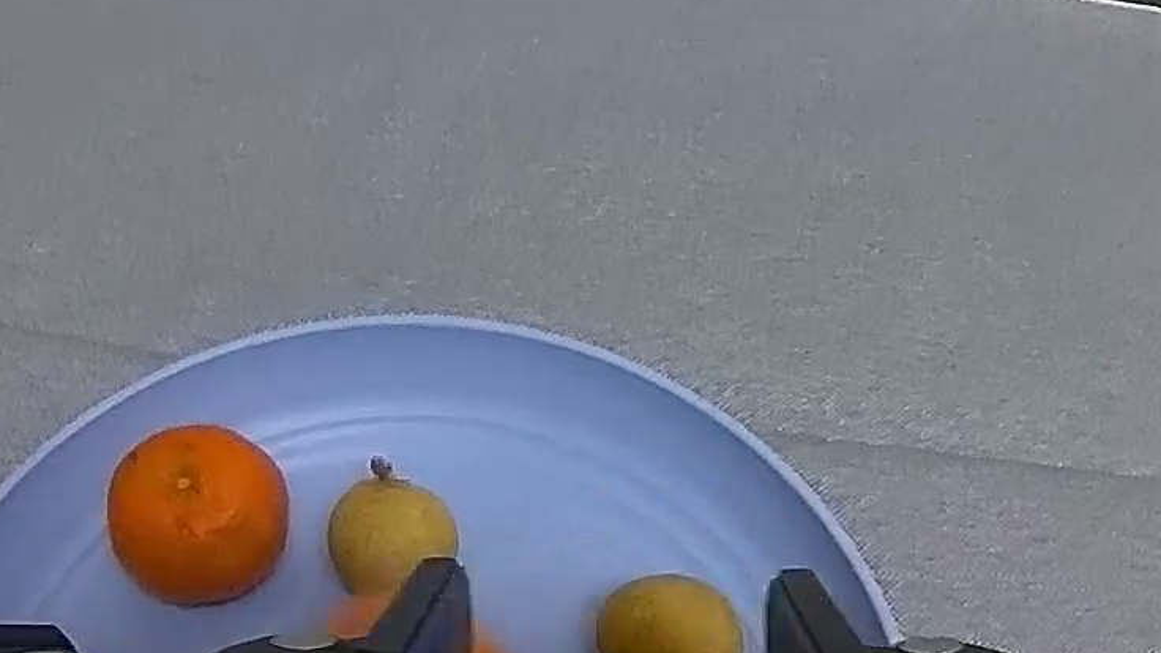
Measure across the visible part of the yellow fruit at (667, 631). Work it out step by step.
Actual size ≈ 2.8 cm
Opposite edges: (596, 641), (738, 622)
Size in pixels = √((738 − 596)² + (641 − 622)²) = 143 px
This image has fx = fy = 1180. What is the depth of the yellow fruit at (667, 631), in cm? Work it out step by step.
Depth = focal length × actual size ÷ size in pixels = 1180 × 2.8 ÷ 143 = 23.1 cm
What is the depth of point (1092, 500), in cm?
26.5
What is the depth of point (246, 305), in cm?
29.5
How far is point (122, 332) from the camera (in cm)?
28.7
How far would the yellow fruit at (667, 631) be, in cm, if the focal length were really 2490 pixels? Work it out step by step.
Depth = focal length × actual size ÷ size in pixels = 2490 × 2.8 ÷ 143 = 48.8 cm
